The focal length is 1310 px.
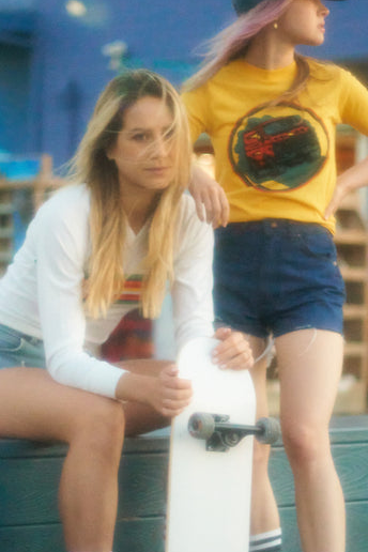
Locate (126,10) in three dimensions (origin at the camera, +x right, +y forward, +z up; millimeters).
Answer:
(-642, 14851, 2981)

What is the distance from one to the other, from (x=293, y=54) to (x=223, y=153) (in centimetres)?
36

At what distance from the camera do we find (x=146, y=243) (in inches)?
132

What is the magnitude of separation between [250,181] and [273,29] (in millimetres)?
408

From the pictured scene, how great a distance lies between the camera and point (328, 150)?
3457 mm

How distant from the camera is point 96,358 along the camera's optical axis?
3163 millimetres

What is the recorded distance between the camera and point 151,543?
11.3ft

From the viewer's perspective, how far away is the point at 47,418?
3097 millimetres

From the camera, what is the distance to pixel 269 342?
3.49 metres

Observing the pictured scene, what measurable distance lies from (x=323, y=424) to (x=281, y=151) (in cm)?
71

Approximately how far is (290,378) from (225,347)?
0.32 metres

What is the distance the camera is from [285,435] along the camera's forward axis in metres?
3.29

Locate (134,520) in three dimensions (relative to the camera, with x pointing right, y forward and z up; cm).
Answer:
(-13, 341, -64)

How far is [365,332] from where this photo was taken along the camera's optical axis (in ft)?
36.4

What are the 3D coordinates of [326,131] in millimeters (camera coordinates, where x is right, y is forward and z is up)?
(375, 3451, 380)

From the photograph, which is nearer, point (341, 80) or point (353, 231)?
point (341, 80)

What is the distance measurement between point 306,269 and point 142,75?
64 centimetres

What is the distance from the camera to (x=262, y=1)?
3.44 meters

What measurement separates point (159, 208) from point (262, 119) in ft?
1.20

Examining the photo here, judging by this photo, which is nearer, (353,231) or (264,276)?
(264,276)
